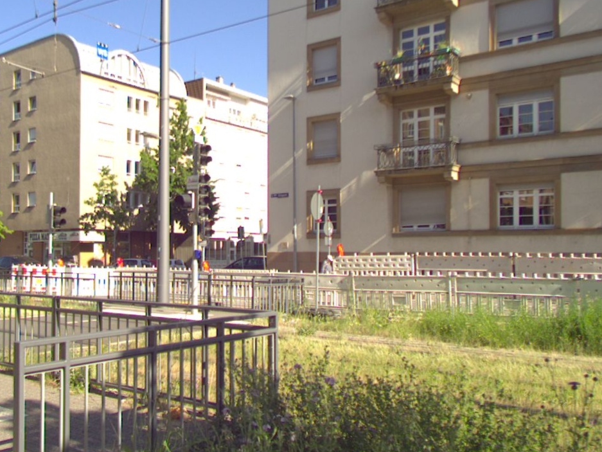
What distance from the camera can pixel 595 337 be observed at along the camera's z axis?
36.2 ft

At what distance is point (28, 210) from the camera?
5230 centimetres

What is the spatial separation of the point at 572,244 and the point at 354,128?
9111mm

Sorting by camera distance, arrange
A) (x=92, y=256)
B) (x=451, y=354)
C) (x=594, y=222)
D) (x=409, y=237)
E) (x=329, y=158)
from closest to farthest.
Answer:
(x=451, y=354), (x=594, y=222), (x=409, y=237), (x=329, y=158), (x=92, y=256)

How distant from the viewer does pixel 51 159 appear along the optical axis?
50.8 meters

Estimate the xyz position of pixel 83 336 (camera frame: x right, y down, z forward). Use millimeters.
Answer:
(-3880, 1924, 10958)

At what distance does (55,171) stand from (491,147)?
37.2 m

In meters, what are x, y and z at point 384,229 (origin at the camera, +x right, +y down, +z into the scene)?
(3.19, 0.14, 26.75)

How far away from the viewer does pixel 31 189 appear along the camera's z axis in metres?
52.1

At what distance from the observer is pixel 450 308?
1373 cm

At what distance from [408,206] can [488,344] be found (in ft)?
50.4

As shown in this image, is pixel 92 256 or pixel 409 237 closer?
pixel 409 237

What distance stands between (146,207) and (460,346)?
149 ft

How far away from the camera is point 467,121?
2523 centimetres

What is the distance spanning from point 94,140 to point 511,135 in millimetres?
35353

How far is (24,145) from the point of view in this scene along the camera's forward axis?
52.9 m

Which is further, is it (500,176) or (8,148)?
(8,148)

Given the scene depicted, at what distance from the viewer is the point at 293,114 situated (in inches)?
1141

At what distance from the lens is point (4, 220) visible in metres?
54.2

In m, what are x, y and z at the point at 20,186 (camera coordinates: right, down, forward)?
(-24.51, -3.46, 52.98)

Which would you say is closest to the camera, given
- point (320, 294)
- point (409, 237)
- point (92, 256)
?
point (320, 294)

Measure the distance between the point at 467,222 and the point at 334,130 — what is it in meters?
6.79
